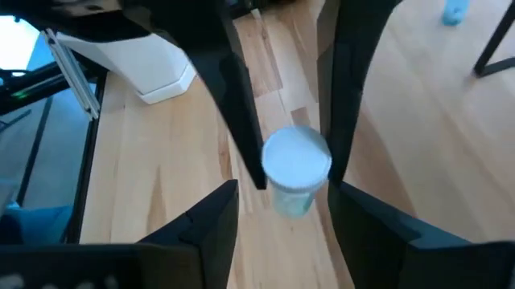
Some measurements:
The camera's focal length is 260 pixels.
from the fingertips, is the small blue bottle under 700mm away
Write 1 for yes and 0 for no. 1
